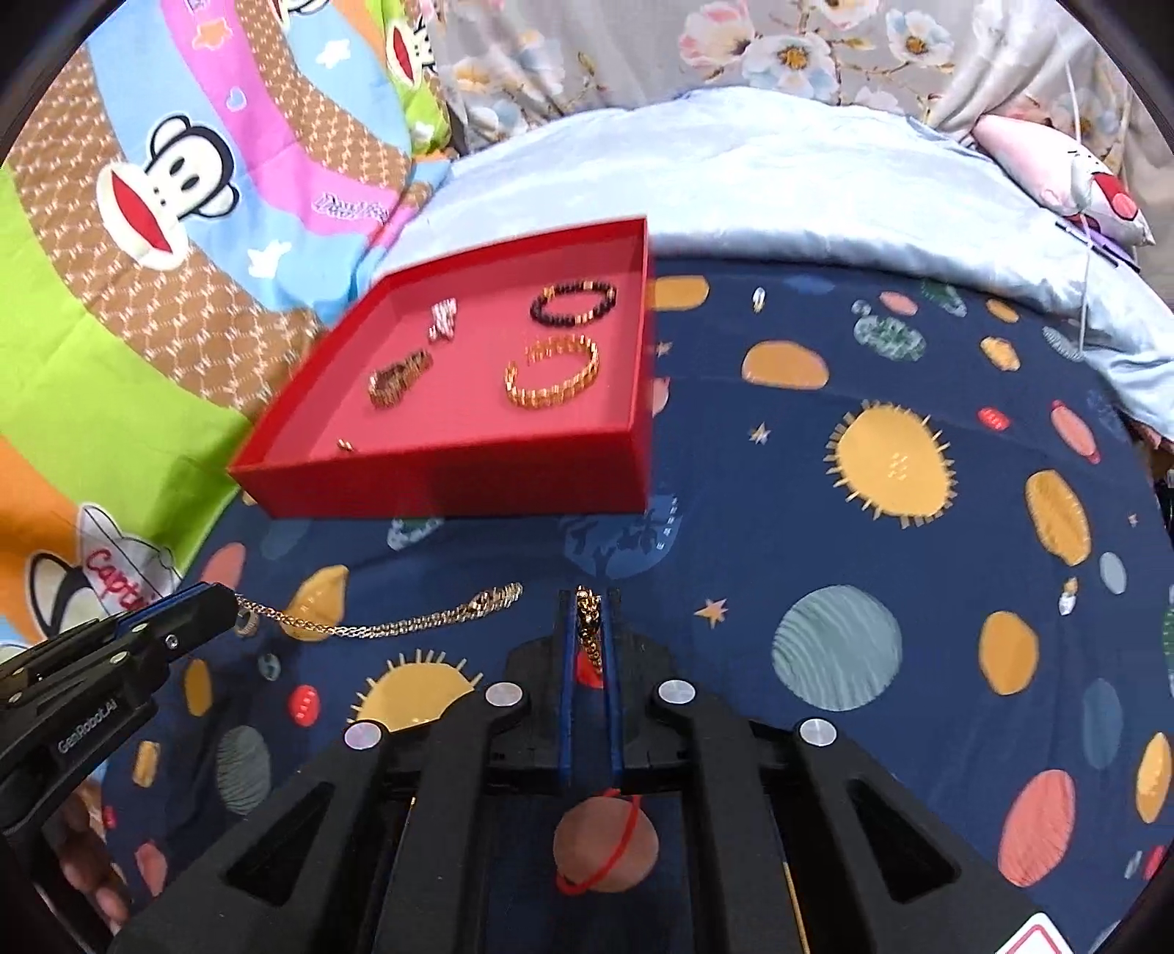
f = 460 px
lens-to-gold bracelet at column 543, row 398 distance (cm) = 24.7
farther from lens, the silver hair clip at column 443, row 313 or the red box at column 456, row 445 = silver hair clip
